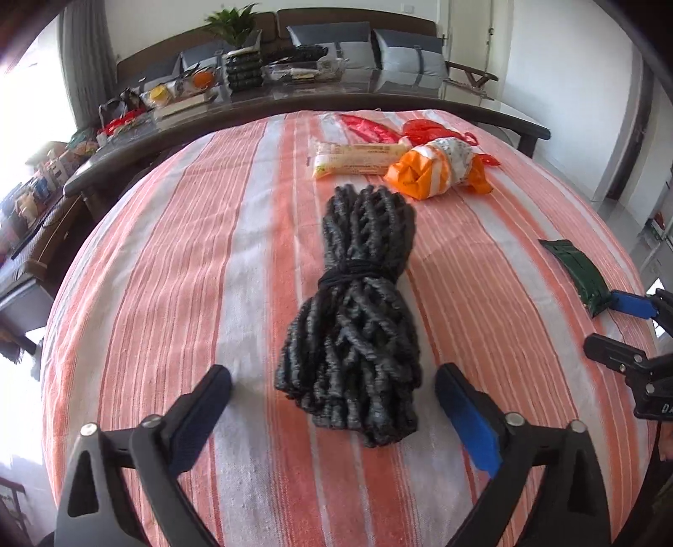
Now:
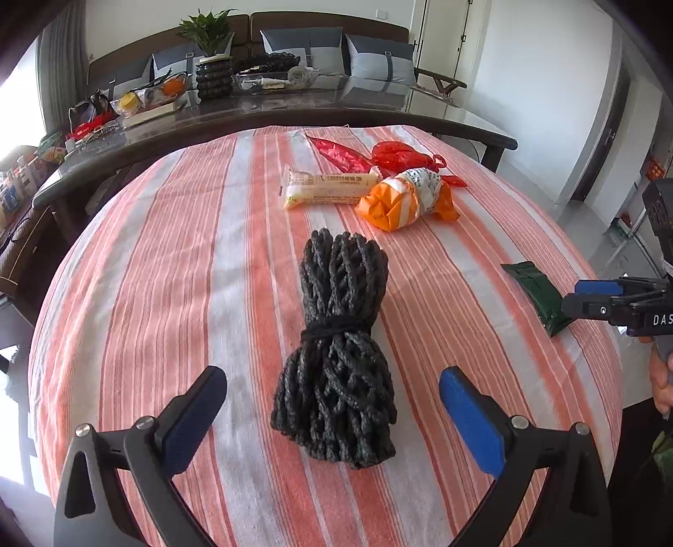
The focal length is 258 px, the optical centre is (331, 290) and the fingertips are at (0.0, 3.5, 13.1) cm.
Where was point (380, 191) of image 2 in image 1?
[409, 158]
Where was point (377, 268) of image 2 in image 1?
[404, 218]
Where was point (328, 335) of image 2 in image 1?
[345, 281]
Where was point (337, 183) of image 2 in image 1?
[365, 152]
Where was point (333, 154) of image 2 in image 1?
[362, 128]
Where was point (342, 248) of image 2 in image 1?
[366, 198]
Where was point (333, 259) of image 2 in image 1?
[356, 210]
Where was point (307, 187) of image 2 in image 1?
[334, 156]
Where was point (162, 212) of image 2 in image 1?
[190, 186]
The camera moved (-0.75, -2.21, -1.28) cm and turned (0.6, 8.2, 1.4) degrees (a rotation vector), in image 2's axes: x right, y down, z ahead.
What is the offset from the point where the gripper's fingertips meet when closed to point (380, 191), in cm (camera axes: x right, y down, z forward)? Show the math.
Match in image 1: (409, 158)
Lens distortion: too large to triangulate
Depth by eye ≈ 20.1 cm
Right of the camera ≈ 4.0 cm
Down from the camera ≈ -8.2 cm
From the fingertips = (right, down, depth) - fingertips = (4.0, -8.2, 20.1) - (0.0, 3.5, 13.1) = (4.0, -11.7, 7.0) cm
Between the fingers? no
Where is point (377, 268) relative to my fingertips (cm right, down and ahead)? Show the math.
Match in image 1: (404, 218)
Lens distortion: small
Corrected for the turn = (404, 218) rotated by (-0.6, -8.2, -1.4) degrees = (364, 222)
Shift in y = 222 - 268 = -46 px
Pixels from centre = 222 - 290 = -68 px
Depth = (focal length · move down - pixels from centre · move ahead) / shift = (258 · (-2.21) - (-68) · (-1.28)) / (-46) = (-570.18 - 87.04) / (-46) = -657.22 / (-46) = 14.3 cm
Right of the camera = (x - centre x) · depth / focal length = (377 - 331) · 14.3 / 258 = 2.5 cm
Down from the camera = (y - centre y) · depth / focal length = (268 - 290) · 14.3 / 258 = -1.2 cm
From the fingertips = (right, down, depth) - fingertips = (2.5, -1.2, 14.3) - (0.0, 3.5, 13.1) = (2.5, -4.7, 1.2) cm
Between the fingers? no
